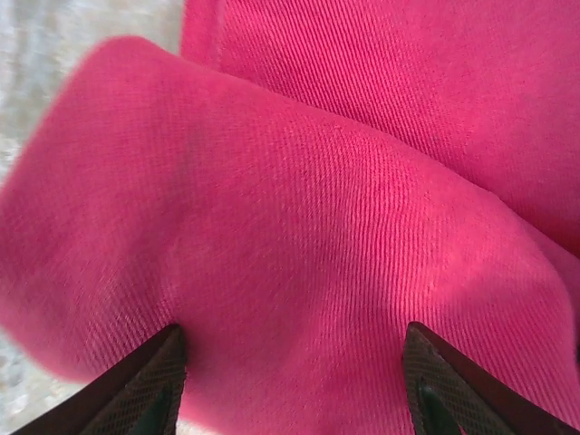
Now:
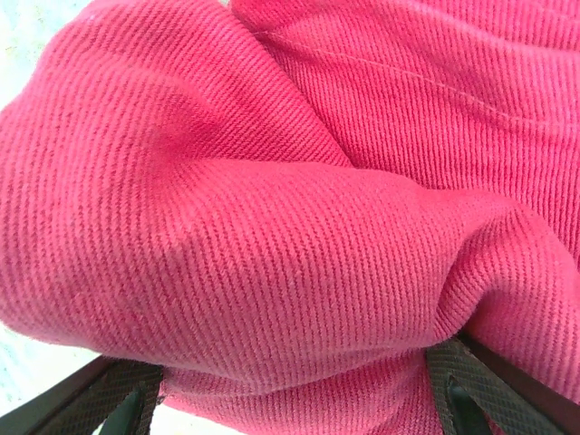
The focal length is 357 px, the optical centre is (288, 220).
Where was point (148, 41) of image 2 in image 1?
out of view
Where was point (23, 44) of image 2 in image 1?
out of view
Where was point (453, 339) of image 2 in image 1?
on the gripper
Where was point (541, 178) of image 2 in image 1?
out of view
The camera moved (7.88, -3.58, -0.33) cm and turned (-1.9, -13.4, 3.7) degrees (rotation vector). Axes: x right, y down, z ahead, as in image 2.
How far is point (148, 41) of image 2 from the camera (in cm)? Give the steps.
In image 1: out of view, so can't triangulate
Depth: about 7.4 cm
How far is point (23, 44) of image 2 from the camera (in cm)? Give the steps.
In image 1: out of view, so can't triangulate
Depth: about 13.4 cm
